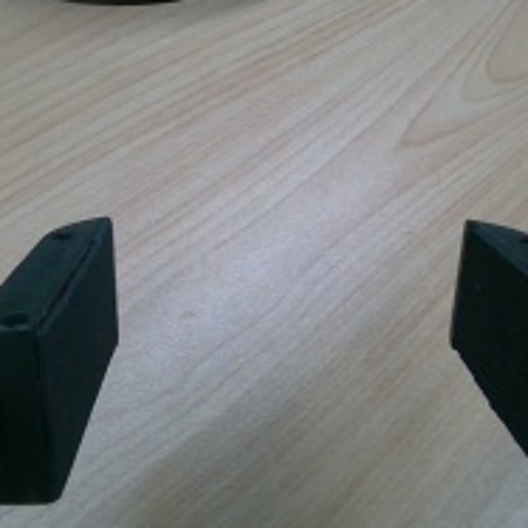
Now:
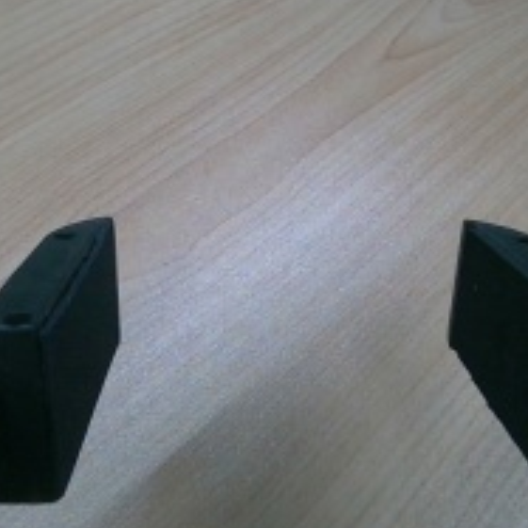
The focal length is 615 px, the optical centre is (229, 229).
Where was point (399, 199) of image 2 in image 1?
[420, 319]
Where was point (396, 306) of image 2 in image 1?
[418, 458]
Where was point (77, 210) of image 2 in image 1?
hidden
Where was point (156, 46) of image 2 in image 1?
[152, 121]
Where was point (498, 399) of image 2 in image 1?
on the gripper
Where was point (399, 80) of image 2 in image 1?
[418, 171]
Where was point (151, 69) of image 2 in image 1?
[145, 149]
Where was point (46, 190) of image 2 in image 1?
hidden
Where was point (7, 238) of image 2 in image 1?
out of view
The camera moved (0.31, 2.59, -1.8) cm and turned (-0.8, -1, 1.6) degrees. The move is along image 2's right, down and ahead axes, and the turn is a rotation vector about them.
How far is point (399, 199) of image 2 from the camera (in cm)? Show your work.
Match in image 1: (420, 319)
Lens distortion: small
With the camera's turn undone = (420, 319) rotated by (0.8, 1, -1.6) degrees = (434, 305)
Disparity in y = 305 - 199 = 106 px
Pixels from centre = 305 - 229 = 76 px
Depth = (focal length × move down - pixels from centre × move ahead) / disparity = (615 × 2.59 - 76 × (-1.8)) / 106 = (1592.85 - (-136.8)) / 106 = 1729.65 / 106 = 16.3 cm
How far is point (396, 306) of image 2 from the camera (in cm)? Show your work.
Match in image 1: (418, 458)
Lens distortion: small
With the camera's turn undone = (418, 458) rotated by (0.8, 1, -1.6) degrees = (435, 444)
Disparity in y = 444 - 306 = 138 px
Pixels from centre = 444 - 229 = 215 px
Depth = (focal length × move down - pixels from centre × move ahead) / disparity = (615 × 2.59 - 215 × (-1.8)) / 138 = (1592.85 - (-387)) / 138 = 1979.85 / 138 = 14.3 cm
